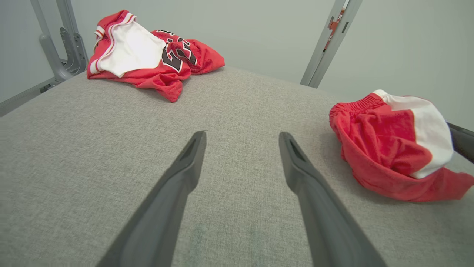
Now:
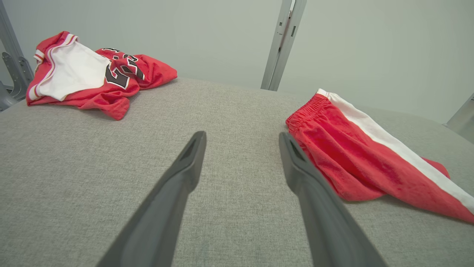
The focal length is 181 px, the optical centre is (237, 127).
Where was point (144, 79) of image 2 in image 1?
[196, 64]
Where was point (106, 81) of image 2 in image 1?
[161, 63]
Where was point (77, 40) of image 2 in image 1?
[135, 20]
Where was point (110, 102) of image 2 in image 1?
[166, 84]
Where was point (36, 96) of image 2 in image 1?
[96, 70]
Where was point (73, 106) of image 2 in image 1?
[130, 84]
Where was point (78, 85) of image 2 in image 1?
[135, 63]
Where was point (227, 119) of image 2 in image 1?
[276, 114]
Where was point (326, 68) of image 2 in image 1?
[375, 70]
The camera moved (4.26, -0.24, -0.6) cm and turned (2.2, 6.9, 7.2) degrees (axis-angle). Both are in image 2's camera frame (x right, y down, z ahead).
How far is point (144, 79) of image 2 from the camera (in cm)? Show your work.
In image 1: (196, 64)
Lens distortion: small
Corrected for the turn = (196, 64) rotated by (-2.2, -6.9, -7.2) degrees = (166, 77)
Shift in x = 166 - 144 = 22 px
Pixels from centre = 166 - 237 = -71 px
Depth = (focal length * move right - pixels from centre * move ahead) / shift = (181 * 4.26 - (-71) * (-0.6)) / 22 = (771.06 - 42.6) / 22 = 728.46 / 22 = 33.1 cm
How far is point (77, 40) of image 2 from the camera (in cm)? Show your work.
In image 1: (135, 20)
Lens distortion: too large to triangulate
Depth by eye: about 34.1 cm
